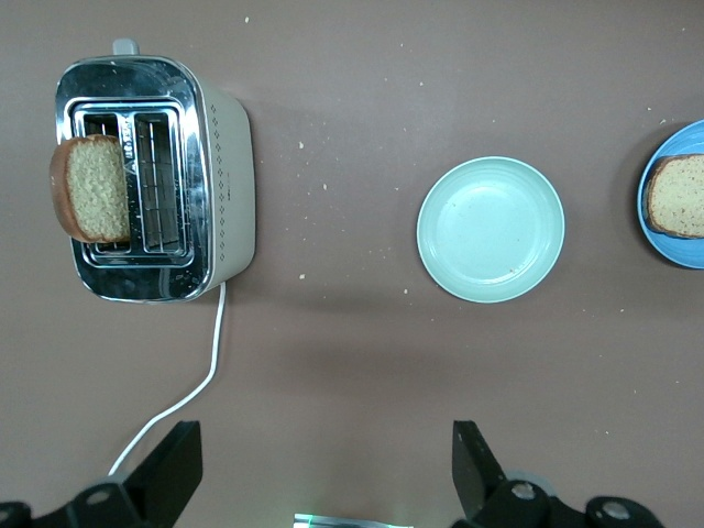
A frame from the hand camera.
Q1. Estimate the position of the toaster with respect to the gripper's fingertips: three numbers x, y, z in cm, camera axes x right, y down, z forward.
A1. [-16.0, -19.3, 25.6]

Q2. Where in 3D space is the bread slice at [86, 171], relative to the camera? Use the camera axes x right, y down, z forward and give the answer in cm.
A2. [-25.8, -9.4, 40.5]

